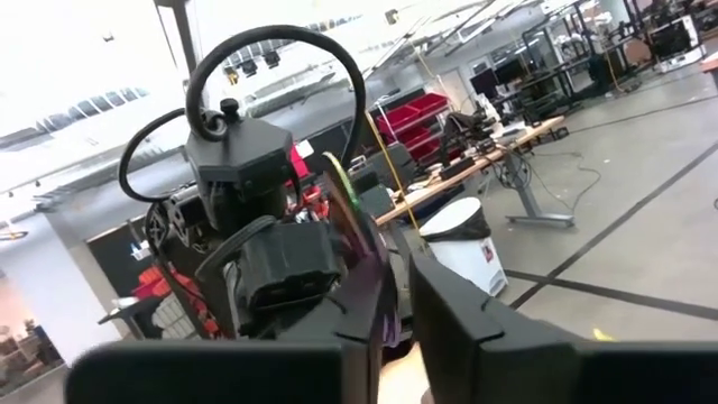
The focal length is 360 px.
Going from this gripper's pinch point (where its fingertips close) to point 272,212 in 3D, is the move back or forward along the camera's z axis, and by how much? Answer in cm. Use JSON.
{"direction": "forward", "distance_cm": 13.1}

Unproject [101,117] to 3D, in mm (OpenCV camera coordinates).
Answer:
(-2644, -886, 3663)

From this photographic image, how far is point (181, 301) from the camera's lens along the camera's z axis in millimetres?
2455

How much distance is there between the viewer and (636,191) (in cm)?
277.2

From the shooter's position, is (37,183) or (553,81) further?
(553,81)

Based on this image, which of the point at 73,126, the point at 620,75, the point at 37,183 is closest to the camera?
the point at 73,126

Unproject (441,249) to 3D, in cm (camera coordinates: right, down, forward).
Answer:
(49.9, 28.1, 224.3)

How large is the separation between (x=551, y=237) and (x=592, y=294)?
88.4cm

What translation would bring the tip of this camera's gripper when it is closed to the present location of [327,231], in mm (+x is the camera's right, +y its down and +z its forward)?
(-29, -3, 93)

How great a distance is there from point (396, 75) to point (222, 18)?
2.597 meters

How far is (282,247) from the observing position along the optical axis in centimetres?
19.0

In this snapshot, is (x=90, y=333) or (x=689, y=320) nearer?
(x=689, y=320)

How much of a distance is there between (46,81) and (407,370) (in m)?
3.888

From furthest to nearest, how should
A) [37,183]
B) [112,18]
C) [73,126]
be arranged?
[37,183] > [73,126] > [112,18]

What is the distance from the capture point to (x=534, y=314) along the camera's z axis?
1.977m

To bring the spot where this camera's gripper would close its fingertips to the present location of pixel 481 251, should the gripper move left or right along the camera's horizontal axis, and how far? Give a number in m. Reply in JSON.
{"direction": "right", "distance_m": 0.739}

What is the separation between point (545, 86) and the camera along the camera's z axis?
5.268 meters

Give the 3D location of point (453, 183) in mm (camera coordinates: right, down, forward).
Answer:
(635, -141, 2475)

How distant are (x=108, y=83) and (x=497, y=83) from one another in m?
4.728

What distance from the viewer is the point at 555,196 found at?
334.1 centimetres

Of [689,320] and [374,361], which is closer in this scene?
[374,361]

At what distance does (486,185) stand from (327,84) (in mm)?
2568

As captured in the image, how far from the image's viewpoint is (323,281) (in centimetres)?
20.0

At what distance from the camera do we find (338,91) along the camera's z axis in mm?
5129

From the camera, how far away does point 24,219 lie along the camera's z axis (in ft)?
14.293

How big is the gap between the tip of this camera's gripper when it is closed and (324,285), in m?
0.105

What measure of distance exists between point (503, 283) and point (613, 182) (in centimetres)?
162.0
